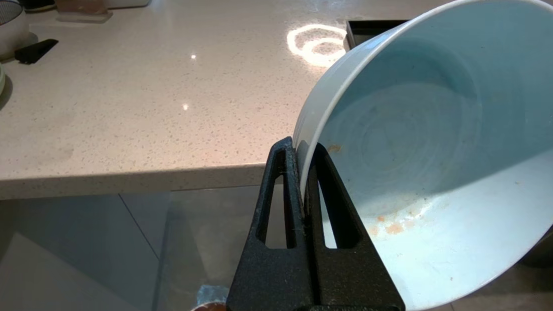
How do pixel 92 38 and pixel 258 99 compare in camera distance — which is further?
pixel 92 38

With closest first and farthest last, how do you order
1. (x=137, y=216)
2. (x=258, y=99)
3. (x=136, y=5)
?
(x=258, y=99)
(x=136, y=5)
(x=137, y=216)

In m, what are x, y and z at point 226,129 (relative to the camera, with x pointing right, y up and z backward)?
(-0.065, 0.033, -0.420)

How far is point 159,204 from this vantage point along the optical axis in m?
1.086

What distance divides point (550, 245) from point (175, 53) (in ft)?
4.178

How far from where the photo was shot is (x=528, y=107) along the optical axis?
0.630ft

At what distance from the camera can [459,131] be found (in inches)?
8.51

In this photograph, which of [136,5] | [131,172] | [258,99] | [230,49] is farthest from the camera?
[136,5]

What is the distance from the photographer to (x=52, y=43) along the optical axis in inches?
21.90

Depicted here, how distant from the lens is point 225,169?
14.96 inches

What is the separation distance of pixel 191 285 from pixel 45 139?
842 millimetres

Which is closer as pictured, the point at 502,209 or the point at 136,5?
the point at 502,209

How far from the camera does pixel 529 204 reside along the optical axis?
0.652 feet

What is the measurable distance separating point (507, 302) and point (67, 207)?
131.0 cm

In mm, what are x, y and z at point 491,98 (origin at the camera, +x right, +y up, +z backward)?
(129, 35, -202)

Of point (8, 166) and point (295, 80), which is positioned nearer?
point (8, 166)

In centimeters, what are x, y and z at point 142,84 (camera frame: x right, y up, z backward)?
(-20.0, 10.6, -48.5)

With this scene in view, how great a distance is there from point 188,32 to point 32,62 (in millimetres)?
255

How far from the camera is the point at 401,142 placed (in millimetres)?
220

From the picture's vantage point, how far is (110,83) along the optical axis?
1.587ft

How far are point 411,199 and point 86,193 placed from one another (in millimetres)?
363

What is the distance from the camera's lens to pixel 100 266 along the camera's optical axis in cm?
67.1

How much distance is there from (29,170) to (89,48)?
0.274 m
